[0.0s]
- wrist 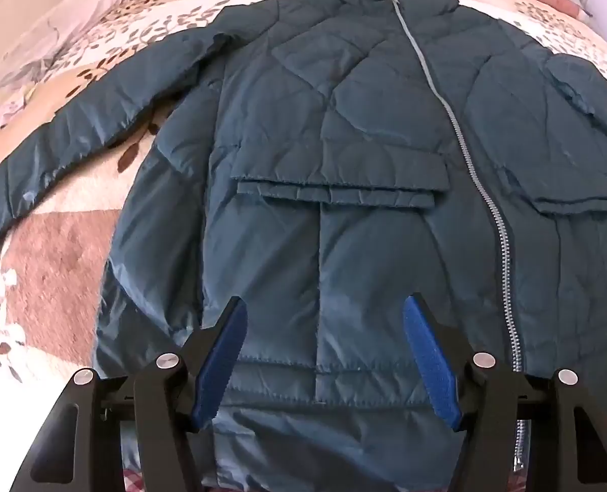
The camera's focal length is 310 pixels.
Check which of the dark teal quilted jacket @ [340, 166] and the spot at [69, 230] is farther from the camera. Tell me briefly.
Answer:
I think the spot at [69, 230].
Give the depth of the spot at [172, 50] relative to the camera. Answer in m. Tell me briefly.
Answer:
I'd estimate 0.273 metres.
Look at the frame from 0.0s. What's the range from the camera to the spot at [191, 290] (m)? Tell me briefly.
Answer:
It's about 0.177 metres away.
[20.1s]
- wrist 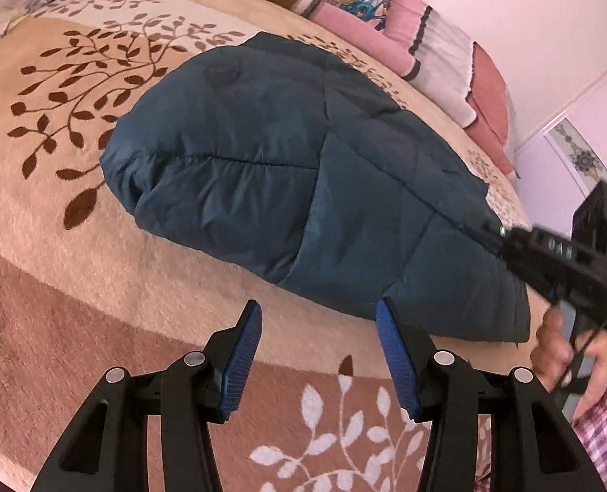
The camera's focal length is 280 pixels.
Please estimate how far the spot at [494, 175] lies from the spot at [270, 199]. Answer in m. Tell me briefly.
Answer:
About 1.046 metres apart.
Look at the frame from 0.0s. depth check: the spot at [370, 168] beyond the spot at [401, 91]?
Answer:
nope
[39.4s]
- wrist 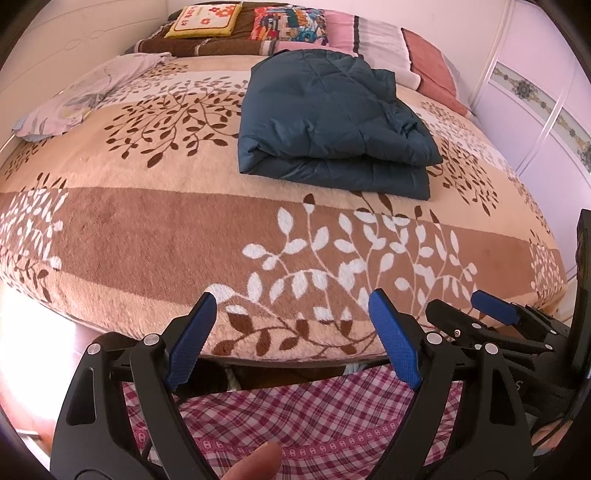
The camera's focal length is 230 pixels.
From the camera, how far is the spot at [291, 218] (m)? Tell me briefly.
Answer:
The depth is 0.257 metres.
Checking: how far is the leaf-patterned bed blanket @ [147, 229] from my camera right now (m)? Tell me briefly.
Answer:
The depth is 0.222 metres.
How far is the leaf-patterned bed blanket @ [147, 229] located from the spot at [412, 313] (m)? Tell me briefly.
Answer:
About 0.317 metres.
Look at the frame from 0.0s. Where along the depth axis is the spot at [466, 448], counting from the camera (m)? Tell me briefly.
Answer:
Roughly 0.047 metres.
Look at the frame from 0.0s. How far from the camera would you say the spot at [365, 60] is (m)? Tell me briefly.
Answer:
Around 0.274 metres.
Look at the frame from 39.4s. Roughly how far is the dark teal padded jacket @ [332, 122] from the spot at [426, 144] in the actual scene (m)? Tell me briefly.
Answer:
Approximately 0.135 metres.
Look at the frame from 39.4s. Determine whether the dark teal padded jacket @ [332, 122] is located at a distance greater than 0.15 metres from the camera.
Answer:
yep
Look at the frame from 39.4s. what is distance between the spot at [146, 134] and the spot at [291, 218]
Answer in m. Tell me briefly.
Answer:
It's about 0.316 metres.
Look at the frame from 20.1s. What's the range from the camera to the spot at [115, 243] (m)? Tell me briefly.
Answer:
0.162 metres.
